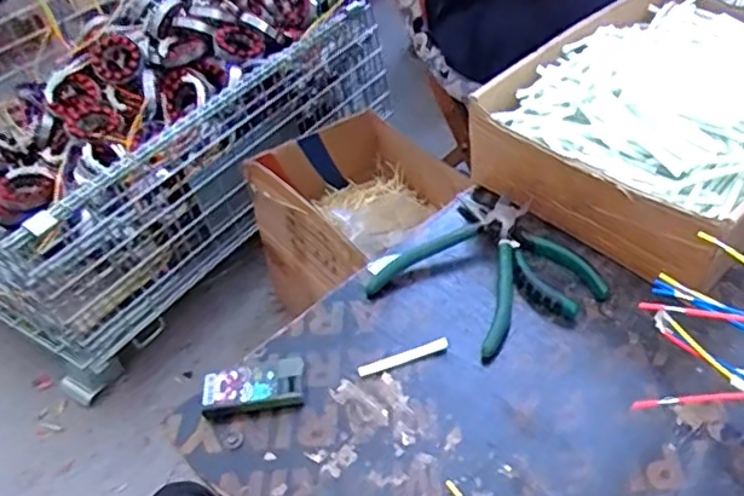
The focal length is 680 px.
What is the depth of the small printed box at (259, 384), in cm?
47.3
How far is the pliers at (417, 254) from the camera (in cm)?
54.4
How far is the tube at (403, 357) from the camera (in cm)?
49.6
